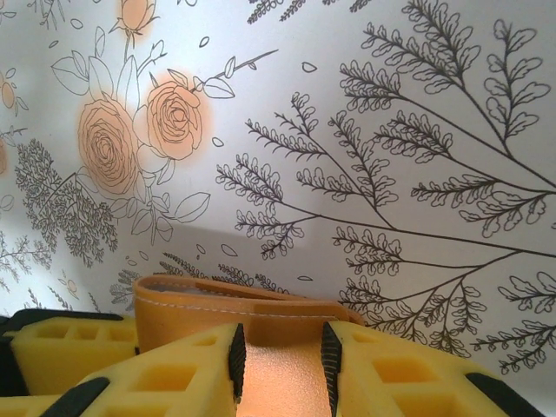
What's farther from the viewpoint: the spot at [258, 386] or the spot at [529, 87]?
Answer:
the spot at [258, 386]
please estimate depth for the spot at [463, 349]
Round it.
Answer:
9 cm
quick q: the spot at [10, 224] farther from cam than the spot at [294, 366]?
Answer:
yes
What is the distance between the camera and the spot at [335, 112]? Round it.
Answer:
9 cm
